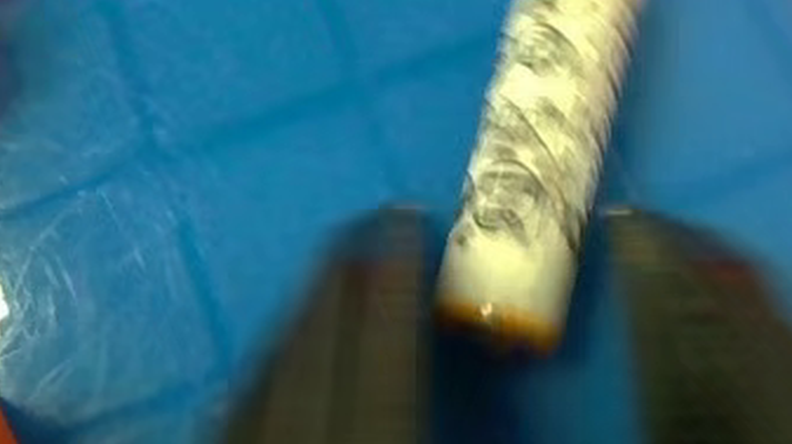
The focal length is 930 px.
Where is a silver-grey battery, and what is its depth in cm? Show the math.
Position in the image: (541, 123)
Opposite edges: (483, 113), (607, 143)
Size in the image = sqrt((607 - 483)^2 + (143 - 113)^2) = 128 px
Real size: about 1.4 cm
Distance from the camera = focal length * real size / size in the image = 930 * 1.4 / 128 = 10.2 cm
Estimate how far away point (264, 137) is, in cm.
11.3
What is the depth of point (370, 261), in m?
0.08
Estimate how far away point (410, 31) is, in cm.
11.8
